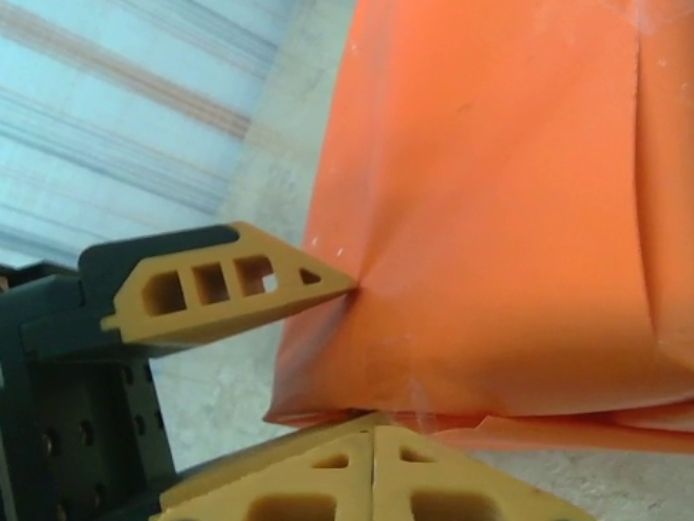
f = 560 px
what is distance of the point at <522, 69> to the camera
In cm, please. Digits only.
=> 12.4
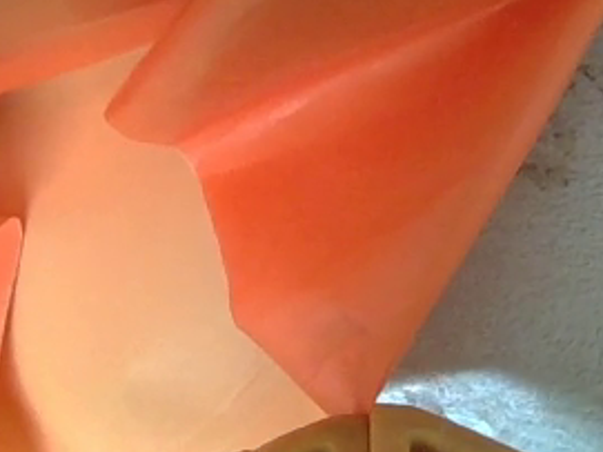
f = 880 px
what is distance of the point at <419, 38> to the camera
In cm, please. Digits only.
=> 9.1
